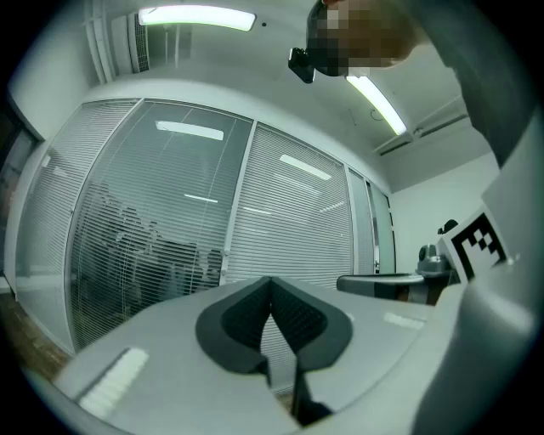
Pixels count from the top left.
Less than 40 centimetres between the lens and the surface at (255, 183)?
A. Yes
B. No
B
Less than 50 centimetres between the lens and the surface at (318, 152)?
A. No
B. Yes
A
Less than 490 centimetres between the lens and the surface at (376, 136)?
A. No
B. Yes
B
Less than 100 centimetres between the lens and the surface at (308, 125)?
A. Yes
B. No
B
